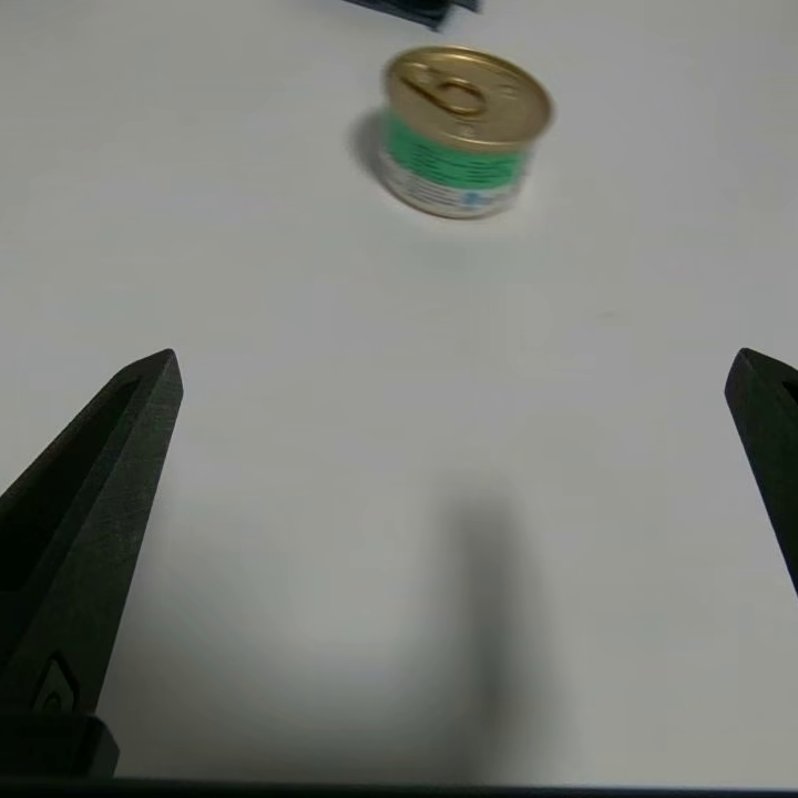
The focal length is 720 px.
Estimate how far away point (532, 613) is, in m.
0.20
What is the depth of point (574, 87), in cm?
38.5
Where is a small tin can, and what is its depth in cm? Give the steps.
Position in the image: (469, 106)
Edges: (458, 217), (471, 50)
Apparent size = sqrt((471 - 458)^2 + (217 - 50)^2) = 168 px
True size: about 7.1 cm
Depth = focal length * true size / apparent size = 720 * 7.1 / 168 = 30.4 cm
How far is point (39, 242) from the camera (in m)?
0.25
